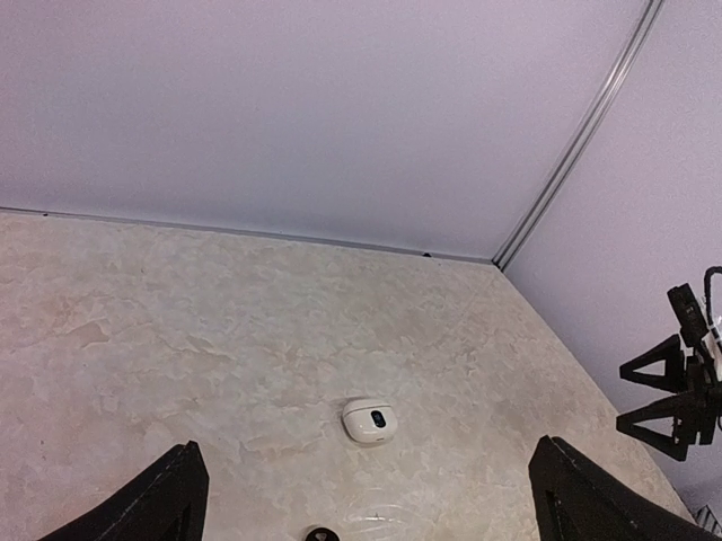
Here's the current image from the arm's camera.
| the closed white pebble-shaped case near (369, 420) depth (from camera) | 356 mm |
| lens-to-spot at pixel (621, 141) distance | 690 mm |
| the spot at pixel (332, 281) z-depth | 556 mm |
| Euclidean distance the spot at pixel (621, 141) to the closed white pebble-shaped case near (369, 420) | 759 mm |
